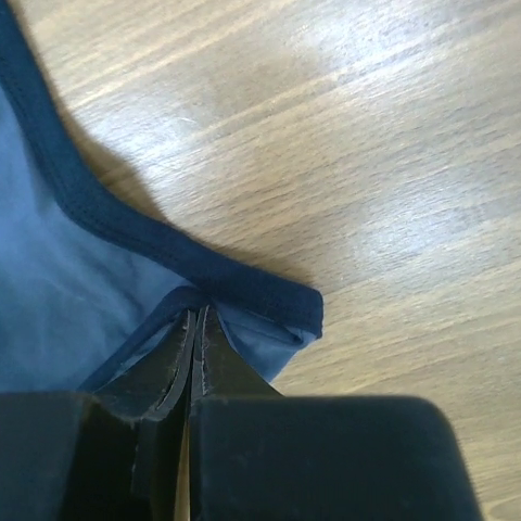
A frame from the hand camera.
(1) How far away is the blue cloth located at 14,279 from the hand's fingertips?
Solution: 82 mm
